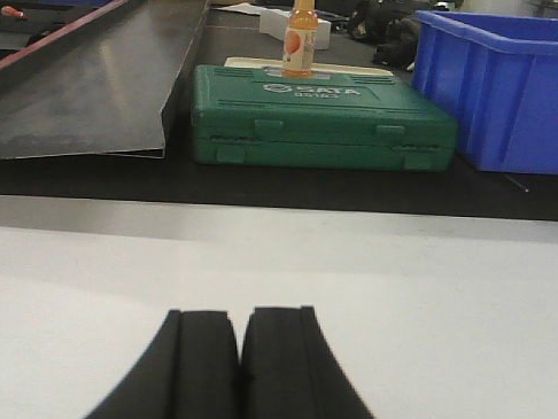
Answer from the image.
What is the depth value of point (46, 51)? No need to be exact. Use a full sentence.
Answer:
The camera depth at point (46, 51) is 44 in.
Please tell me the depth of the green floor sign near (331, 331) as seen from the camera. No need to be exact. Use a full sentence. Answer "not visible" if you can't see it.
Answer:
not visible
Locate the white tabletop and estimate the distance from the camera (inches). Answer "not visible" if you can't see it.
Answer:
(22, 297), 19 in
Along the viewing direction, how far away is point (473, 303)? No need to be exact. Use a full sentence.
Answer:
Relative to the camera, point (473, 303) sits at a depth of 22 in.
